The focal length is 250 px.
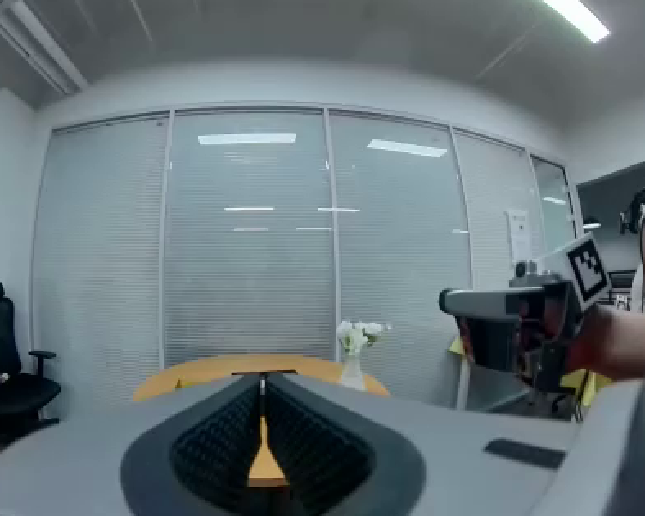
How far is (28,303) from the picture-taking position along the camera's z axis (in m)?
0.950

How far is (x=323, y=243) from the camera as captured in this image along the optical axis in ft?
5.169

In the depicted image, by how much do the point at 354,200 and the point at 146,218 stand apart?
1.364 meters

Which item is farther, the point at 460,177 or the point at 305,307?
the point at 460,177

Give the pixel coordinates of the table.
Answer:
[218,372]

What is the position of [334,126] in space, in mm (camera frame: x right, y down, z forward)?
(119, -918, 1661)

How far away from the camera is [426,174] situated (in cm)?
182.4

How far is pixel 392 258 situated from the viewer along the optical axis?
1.690 m

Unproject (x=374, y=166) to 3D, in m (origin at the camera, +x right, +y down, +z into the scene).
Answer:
(0.374, -0.630, 1.711)

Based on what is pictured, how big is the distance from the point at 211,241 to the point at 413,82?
2101 millimetres

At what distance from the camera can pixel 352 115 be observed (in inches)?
67.29

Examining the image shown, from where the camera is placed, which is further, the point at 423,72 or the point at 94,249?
the point at 423,72

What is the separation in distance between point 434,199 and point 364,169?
58.0 centimetres

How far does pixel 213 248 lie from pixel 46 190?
4.678 ft

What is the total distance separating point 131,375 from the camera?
3.901 feet

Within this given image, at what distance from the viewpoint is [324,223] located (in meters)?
1.587

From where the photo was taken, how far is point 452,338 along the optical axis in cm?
178.9
